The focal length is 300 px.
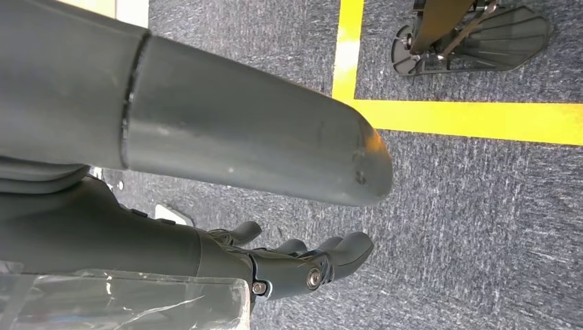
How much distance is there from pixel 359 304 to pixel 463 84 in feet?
1.68

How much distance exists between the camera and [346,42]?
25.63 inches

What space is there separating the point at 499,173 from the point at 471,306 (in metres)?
0.25

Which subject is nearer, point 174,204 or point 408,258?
point 408,258

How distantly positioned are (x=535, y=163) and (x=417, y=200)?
0.19 meters

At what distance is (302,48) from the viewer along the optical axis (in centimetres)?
73.2

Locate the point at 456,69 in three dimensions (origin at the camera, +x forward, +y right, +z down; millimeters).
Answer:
(503, 285, -170)

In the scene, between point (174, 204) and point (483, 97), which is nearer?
point (483, 97)

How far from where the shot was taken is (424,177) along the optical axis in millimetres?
567

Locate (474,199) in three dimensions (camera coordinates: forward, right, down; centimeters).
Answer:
(51.5, 32.2, 5.4)

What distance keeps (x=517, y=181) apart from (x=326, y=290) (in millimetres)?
480

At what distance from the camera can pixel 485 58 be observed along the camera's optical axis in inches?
18.55

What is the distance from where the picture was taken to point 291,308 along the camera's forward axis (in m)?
0.83

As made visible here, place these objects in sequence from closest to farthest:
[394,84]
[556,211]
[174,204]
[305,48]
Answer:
[556,211] → [394,84] → [305,48] → [174,204]

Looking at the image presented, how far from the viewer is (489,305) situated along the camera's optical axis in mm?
513

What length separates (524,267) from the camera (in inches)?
18.77

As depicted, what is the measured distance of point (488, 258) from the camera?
1.668ft

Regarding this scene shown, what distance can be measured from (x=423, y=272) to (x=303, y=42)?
0.58 metres

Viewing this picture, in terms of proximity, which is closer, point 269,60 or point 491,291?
point 491,291

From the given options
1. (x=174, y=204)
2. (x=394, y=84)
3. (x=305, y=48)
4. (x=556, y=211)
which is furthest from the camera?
(x=174, y=204)

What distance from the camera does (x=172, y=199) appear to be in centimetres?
123.2

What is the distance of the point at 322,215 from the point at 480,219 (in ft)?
1.11

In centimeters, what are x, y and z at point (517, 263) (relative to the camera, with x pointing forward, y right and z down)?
(48.3, 37.4, 15.6)
